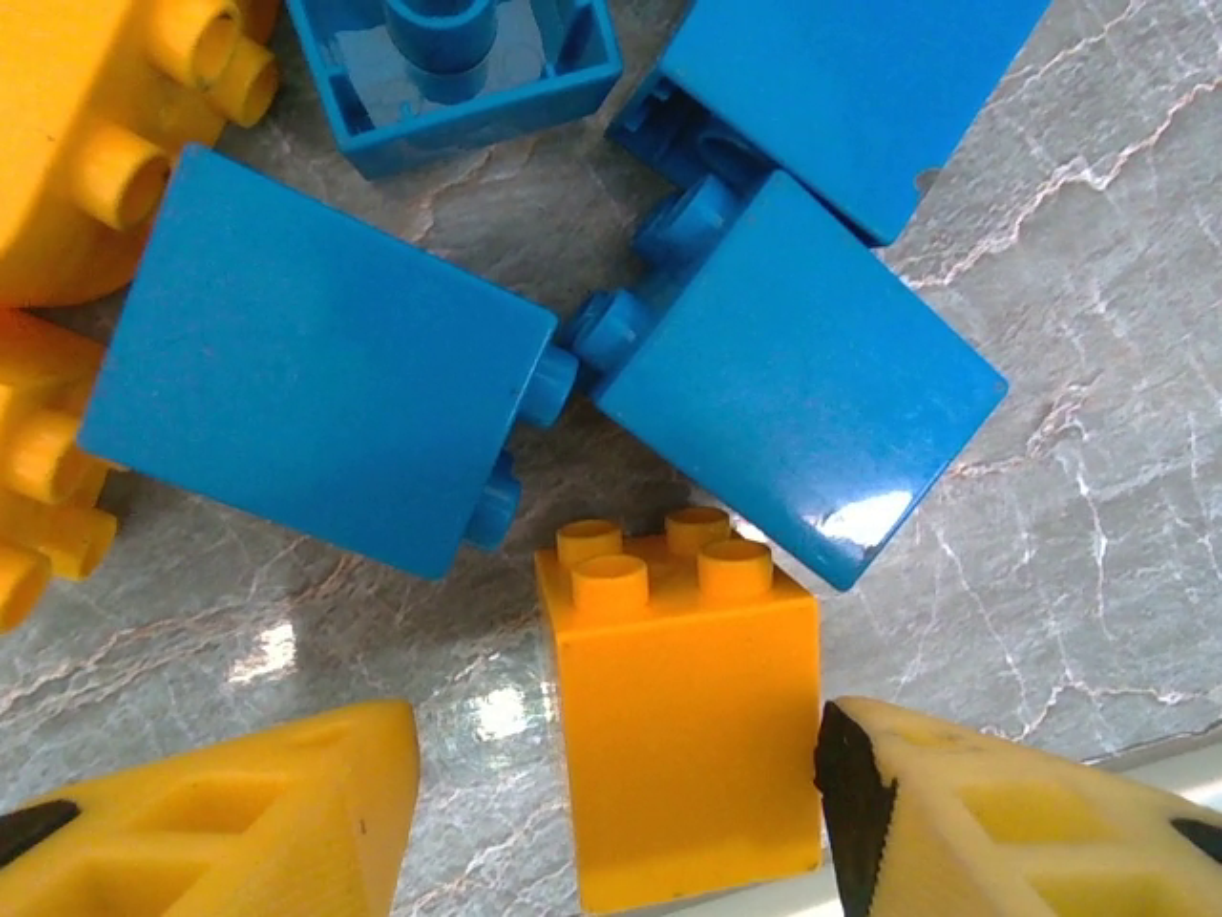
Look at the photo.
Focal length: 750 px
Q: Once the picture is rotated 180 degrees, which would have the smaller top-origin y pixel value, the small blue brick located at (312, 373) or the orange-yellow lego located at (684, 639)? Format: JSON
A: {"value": "the orange-yellow lego"}
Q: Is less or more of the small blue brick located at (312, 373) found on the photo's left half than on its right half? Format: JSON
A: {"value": "more"}
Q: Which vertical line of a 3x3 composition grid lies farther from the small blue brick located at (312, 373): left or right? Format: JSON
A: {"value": "right"}
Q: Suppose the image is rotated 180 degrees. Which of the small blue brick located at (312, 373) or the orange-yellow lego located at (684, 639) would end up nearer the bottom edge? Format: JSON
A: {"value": "the small blue brick"}
